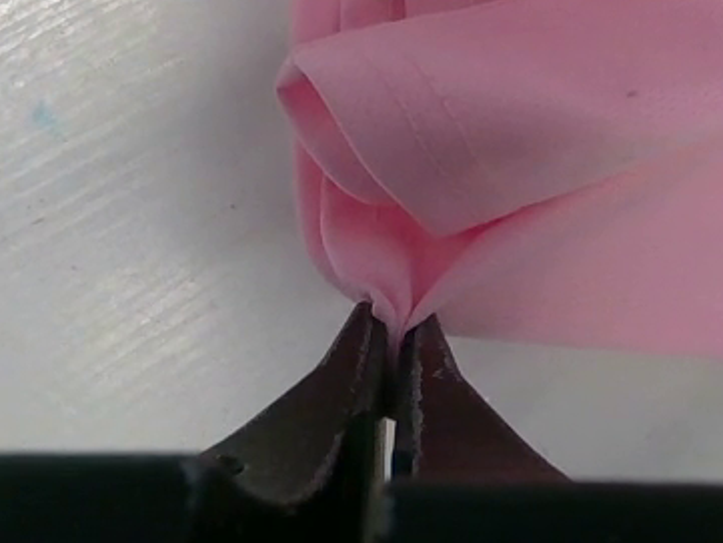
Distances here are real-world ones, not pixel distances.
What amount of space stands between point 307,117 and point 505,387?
0.092 metres

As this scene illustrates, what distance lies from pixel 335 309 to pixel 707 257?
91 mm

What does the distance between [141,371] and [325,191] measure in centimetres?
6.1

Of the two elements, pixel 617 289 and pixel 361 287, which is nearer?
pixel 361 287

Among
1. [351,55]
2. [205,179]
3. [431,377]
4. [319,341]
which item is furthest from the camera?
[319,341]

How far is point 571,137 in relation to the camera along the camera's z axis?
143 millimetres

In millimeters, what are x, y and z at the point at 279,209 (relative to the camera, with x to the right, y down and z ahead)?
(-18, -14, 177)

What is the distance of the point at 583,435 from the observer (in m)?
0.217

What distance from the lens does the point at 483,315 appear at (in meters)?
0.187

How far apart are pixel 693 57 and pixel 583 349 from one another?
86 millimetres

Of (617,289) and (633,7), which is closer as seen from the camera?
(633,7)

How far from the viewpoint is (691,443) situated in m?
0.225

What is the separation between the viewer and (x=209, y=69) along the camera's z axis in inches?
6.41

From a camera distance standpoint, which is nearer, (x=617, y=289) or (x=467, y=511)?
(x=467, y=511)

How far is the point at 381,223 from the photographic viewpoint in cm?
17.2

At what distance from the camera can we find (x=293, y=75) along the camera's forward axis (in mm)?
157

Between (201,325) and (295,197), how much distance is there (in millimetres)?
38

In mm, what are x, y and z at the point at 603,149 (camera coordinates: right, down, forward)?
(46, -23, 144)

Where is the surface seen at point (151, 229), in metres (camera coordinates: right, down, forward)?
(-0.045, -0.009, 0.175)

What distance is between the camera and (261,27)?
161mm

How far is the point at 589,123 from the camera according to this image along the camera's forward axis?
5.59 inches

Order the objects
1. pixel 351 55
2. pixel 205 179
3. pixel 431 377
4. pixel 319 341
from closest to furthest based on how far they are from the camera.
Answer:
pixel 431 377 → pixel 351 55 → pixel 205 179 → pixel 319 341

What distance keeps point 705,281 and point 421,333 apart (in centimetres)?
9.7
